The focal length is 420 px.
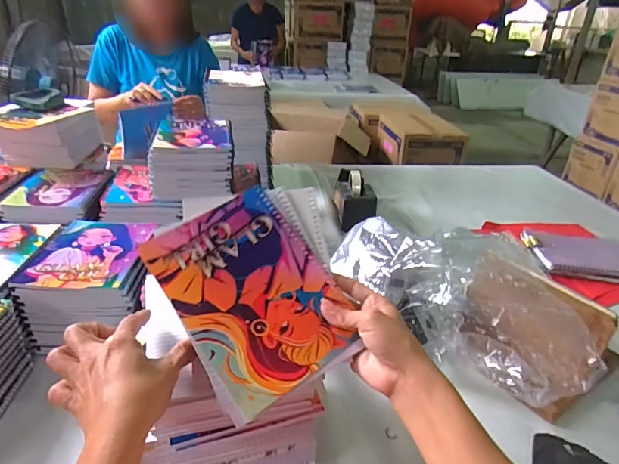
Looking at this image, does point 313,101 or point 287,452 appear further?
point 313,101

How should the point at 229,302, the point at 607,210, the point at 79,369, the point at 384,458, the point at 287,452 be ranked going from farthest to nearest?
the point at 607,210 → the point at 384,458 → the point at 287,452 → the point at 229,302 → the point at 79,369

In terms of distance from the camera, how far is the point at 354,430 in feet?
1.737

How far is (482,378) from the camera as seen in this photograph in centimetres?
60.5

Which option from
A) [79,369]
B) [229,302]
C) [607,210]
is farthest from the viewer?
[607,210]

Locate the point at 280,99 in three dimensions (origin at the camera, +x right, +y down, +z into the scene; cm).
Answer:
(-15.7, -71.7, 228.7)

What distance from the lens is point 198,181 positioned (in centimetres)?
82.4

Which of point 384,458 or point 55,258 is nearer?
point 384,458

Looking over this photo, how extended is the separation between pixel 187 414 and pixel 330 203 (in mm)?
763

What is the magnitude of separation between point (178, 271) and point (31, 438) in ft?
1.025

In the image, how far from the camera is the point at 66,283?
0.588 m

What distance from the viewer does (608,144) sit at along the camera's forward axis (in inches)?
71.98

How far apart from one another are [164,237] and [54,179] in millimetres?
614

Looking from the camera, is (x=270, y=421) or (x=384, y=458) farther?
(x=384, y=458)

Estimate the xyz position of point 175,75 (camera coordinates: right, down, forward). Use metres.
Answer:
(-0.430, -0.503, 1.364)

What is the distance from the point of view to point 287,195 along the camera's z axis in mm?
473

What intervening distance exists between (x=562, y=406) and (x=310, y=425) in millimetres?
351

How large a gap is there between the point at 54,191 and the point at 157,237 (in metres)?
0.549

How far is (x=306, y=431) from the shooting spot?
44.9 centimetres

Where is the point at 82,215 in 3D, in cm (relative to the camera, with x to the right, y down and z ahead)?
(-43.0, -3.1, 80.4)

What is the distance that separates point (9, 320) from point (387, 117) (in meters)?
1.849

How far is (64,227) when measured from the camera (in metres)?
0.725

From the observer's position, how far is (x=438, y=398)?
340mm
